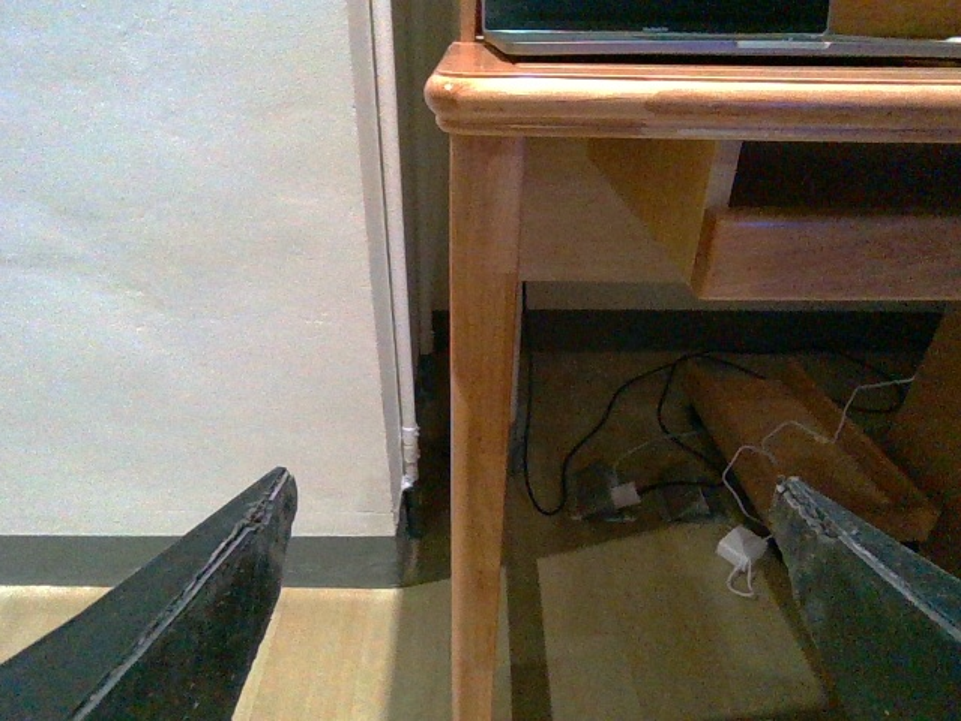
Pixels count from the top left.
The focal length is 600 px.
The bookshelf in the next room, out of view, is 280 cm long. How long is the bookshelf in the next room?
280 cm
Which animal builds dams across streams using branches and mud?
Beavers build dams across streams using branches and mud.
distance left right from fingers to the spot @ 485,421?
0.2in to the left.
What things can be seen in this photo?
Desk, laptop, cables, white charger, wall, floor, gripper fingers
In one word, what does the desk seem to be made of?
Wood
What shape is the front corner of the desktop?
The front corner of the desktop is rounded.
The spot @ 485,421 — how far ahead of the fingertips along the approach axis?
9.4in.
